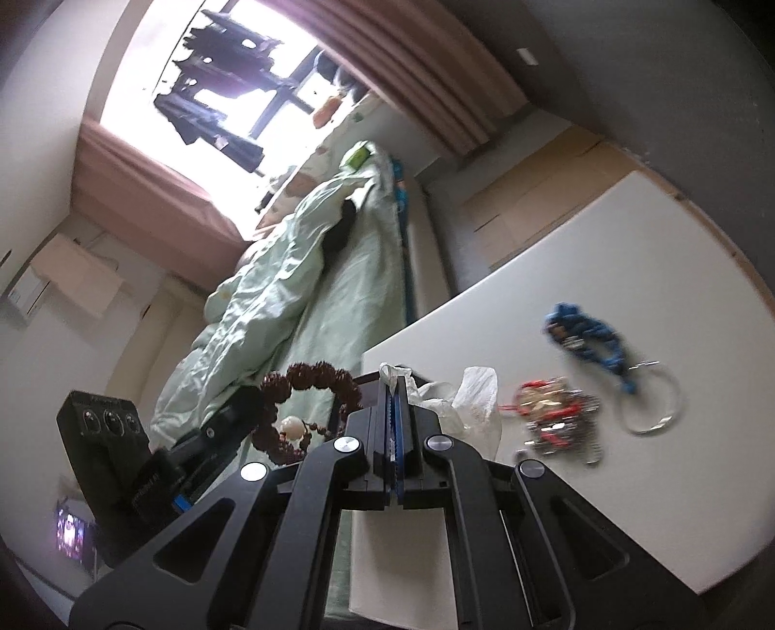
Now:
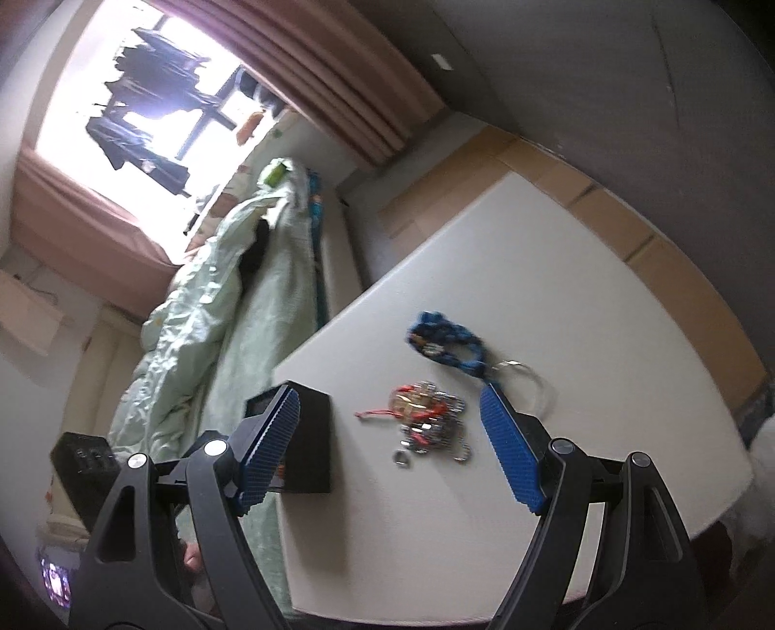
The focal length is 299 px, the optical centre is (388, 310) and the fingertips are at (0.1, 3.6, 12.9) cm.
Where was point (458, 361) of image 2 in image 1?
[599, 357]
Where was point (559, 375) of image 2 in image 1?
[693, 380]
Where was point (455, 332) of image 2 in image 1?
[593, 328]
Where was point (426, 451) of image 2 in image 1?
[554, 452]
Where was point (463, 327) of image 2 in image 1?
[601, 322]
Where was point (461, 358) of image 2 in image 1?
[601, 355]
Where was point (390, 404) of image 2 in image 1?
[514, 400]
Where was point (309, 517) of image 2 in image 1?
[397, 516]
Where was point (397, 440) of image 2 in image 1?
[521, 439]
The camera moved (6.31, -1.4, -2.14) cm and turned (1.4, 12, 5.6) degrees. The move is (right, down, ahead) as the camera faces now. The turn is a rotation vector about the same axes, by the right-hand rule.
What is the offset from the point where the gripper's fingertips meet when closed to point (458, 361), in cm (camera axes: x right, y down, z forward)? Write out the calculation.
In image 1: (599, 357)
Lens distortion: too large to triangulate
Depth by eye ≈ 22.5 cm
Right of the camera = (x - centre x) * depth / focal length = (458 - 388) * 22.5 / 299 = 5.3 cm
Down from the camera = (y - centre y) * depth / focal length = (361 - 310) * 22.5 / 299 = 3.8 cm
From the fingertips = (right, down, depth) - fingertips = (5.3, 3.8, 22.5) - (0.1, 3.6, 12.9) = (5.2, 0.2, 9.6) cm
Between the fingers? no
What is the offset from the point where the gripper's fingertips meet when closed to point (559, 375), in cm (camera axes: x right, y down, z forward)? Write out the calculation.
In image 1: (693, 380)
Lens distortion: too large to triangulate
Depth by eye ≈ 17.8 cm
Right of the camera ≈ 11.7 cm
Down from the camera ≈ 4.5 cm
From the fingertips = (right, down, depth) - fingertips = (11.7, 4.5, 17.8) - (0.1, 3.6, 12.9) = (11.6, 0.9, 4.9) cm
Between the fingers? no
